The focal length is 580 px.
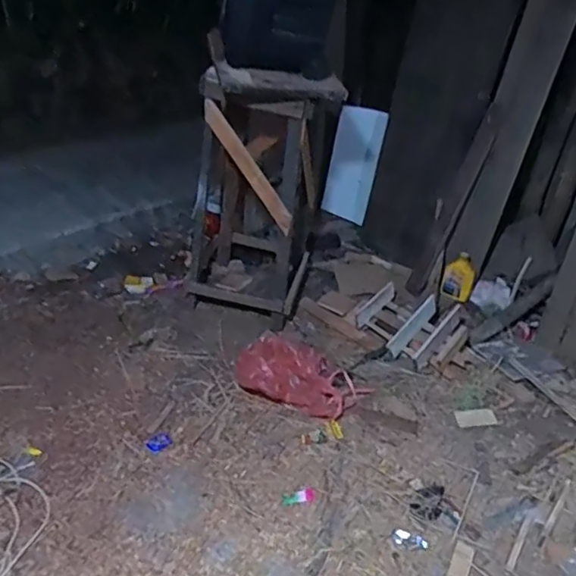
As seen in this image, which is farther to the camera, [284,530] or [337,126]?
[337,126]

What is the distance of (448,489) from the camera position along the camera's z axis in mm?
1523

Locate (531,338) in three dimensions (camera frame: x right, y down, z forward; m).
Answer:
(0.842, 0.174, 2.005)

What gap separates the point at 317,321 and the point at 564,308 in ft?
2.72

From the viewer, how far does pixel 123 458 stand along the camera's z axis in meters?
1.47

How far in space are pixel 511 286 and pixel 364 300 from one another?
1.844 ft

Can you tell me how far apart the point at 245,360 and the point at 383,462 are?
1.631 feet

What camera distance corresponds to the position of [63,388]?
1615mm

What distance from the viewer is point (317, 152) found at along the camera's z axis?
2.53 meters

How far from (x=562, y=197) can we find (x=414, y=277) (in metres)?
0.62

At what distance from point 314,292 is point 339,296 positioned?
0.18m

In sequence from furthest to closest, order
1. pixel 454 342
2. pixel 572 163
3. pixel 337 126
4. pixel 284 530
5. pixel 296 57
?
pixel 337 126 → pixel 572 163 → pixel 454 342 → pixel 296 57 → pixel 284 530

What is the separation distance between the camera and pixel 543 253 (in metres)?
2.23

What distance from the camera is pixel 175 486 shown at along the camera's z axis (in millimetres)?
1424

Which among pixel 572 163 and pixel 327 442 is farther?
pixel 572 163

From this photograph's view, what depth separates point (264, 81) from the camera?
1.60 metres

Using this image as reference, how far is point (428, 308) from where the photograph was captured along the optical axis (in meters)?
1.96

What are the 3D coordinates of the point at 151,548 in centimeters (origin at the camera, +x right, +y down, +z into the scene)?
(-30.1, 57.6, 128.3)

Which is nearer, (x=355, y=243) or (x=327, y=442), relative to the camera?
(x=327, y=442)

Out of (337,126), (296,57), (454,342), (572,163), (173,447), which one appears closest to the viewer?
(173,447)

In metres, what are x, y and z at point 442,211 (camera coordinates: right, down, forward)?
(0.565, -0.280, 2.114)

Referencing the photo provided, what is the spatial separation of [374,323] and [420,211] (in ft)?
2.04

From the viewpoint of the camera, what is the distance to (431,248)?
7.051 feet
